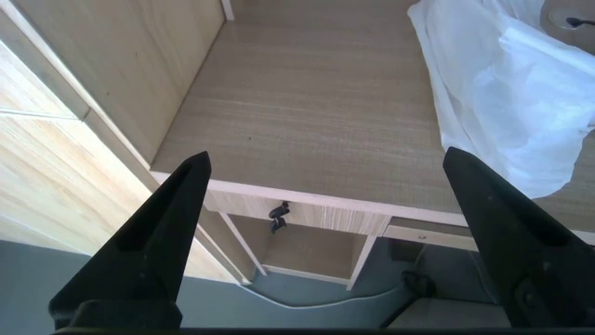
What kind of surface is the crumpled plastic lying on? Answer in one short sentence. It is lying on a brown wood-grain desk or tabletop.
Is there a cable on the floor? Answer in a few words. Yes, there is.
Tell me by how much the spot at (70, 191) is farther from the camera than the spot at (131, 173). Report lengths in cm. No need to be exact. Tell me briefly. Around 8 cm, I think.
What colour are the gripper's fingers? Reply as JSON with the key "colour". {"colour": "black"}
